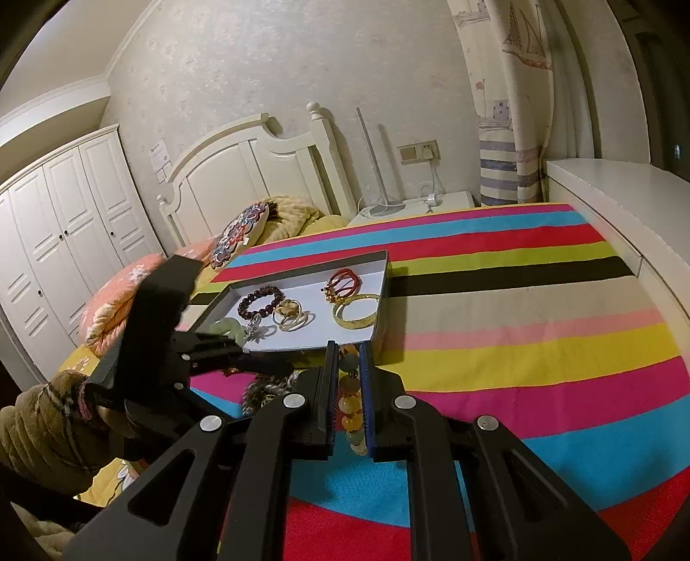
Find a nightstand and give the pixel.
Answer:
(414, 207)

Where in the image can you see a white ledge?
(612, 190)

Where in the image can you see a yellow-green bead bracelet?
(350, 410)

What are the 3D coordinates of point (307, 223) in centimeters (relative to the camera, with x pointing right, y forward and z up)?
(-18.5, 123.2, 29.4)

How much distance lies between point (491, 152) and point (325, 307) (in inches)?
27.99

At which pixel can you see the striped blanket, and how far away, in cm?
[517, 328], 20.9 cm

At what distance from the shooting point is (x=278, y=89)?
102.1 cm

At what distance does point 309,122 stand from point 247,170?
483 millimetres

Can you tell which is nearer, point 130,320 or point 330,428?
point 330,428

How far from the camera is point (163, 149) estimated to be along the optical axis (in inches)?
57.72

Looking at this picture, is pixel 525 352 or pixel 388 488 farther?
pixel 525 352

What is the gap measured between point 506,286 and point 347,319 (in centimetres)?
18.6

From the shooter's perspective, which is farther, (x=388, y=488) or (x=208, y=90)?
(x=208, y=90)

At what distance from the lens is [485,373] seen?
0.610 ft

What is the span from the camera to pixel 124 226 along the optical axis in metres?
1.722

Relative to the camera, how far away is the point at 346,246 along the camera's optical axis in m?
0.499

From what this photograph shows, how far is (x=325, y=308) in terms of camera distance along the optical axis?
1.100ft

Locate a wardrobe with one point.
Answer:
[56,233]

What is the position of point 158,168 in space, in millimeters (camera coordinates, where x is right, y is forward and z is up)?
(-1504, 1586, 938)

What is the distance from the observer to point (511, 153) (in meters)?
0.604

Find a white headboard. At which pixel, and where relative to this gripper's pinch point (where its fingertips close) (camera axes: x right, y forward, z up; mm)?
(242,173), offset (-591, 1196, 670)

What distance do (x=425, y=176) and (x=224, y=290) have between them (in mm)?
981

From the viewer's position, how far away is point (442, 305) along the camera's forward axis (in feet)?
0.899
